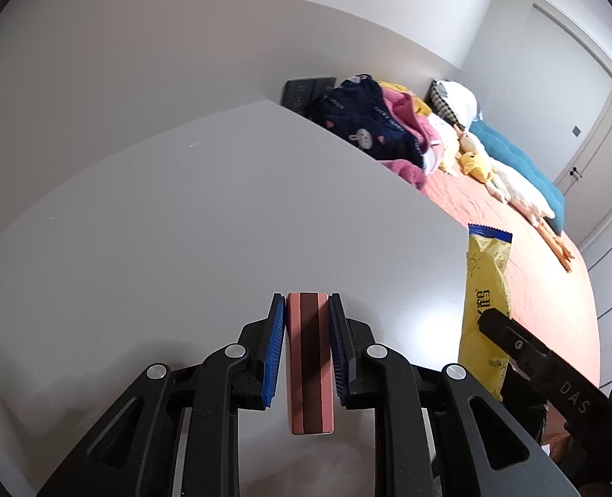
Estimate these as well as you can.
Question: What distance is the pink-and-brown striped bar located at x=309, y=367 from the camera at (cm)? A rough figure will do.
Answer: ~10 cm

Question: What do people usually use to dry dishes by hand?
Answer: A tea towel

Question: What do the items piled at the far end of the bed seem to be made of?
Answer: Soft fabric

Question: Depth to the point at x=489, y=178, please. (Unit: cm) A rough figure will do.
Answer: ~112 cm

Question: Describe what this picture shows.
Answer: A black gripper holds a striped bar above a smooth grey surface, with a yellow packet to the right and a bed piled with clothes and soft things in the background.

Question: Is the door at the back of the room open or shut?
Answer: The door looks shut.

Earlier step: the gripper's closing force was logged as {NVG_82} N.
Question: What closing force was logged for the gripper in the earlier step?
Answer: The logged closing force was {NVG_82} N.

